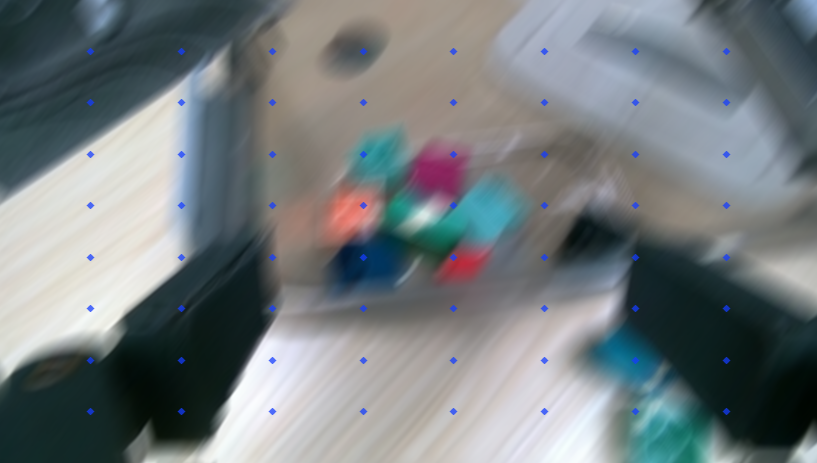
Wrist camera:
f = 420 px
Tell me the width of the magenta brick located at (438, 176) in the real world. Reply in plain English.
The width across the magenta brick located at (438, 176) works out to 33mm.
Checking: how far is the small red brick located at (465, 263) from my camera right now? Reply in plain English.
The z-distance from the camera to the small red brick located at (465, 263) is 236mm.
